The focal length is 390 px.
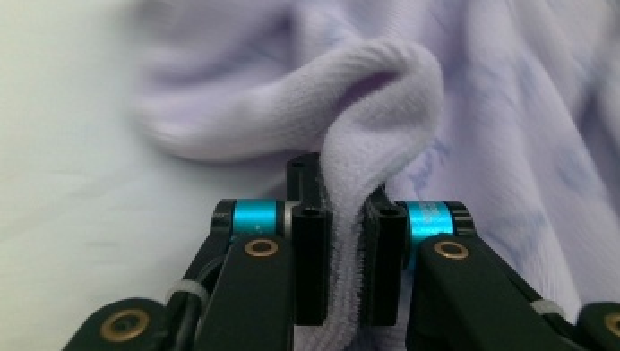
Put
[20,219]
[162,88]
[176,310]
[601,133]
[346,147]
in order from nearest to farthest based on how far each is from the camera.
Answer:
[176,310]
[346,147]
[20,219]
[162,88]
[601,133]

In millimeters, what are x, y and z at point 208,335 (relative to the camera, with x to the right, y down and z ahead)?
(-13, 21, 51)

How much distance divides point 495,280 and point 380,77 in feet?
0.162

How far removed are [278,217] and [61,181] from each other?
0.079m

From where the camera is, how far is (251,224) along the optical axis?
8.2cm

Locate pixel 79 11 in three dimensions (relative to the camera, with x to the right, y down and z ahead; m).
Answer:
(-0.099, -0.070, 0.159)

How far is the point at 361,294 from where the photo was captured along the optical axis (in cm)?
8.5

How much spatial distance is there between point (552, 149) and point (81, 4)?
7.77 inches

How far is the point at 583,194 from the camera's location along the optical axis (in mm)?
129

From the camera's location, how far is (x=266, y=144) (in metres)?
0.103

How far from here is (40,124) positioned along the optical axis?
5.00 inches

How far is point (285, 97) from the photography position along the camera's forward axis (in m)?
0.096

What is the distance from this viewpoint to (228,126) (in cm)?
10.2

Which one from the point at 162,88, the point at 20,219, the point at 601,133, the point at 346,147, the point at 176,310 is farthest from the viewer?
the point at 601,133

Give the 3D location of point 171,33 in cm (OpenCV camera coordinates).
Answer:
(-5.0, -5.1, 13.5)

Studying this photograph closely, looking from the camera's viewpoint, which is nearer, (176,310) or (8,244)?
(176,310)

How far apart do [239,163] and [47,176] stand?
0.062 meters

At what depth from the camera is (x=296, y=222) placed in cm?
7.8

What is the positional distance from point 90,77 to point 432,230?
0.132m

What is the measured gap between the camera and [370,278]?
0.269ft

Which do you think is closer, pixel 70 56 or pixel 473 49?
pixel 70 56

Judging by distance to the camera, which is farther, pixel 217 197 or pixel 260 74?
pixel 260 74
